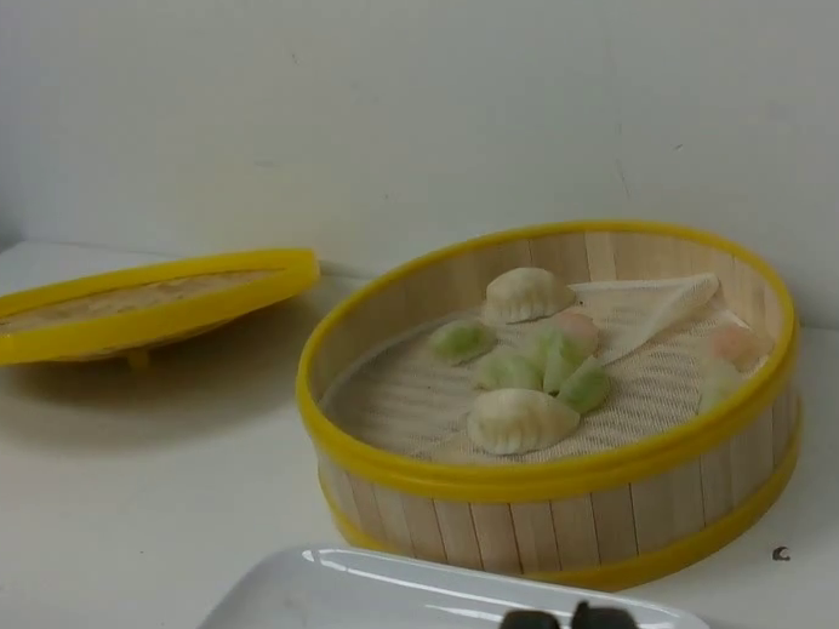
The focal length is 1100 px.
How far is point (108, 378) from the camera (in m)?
0.756
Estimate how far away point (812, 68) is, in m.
0.586
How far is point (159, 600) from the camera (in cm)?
55.1
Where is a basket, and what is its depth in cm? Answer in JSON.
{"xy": [594, 521], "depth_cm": 49.4}
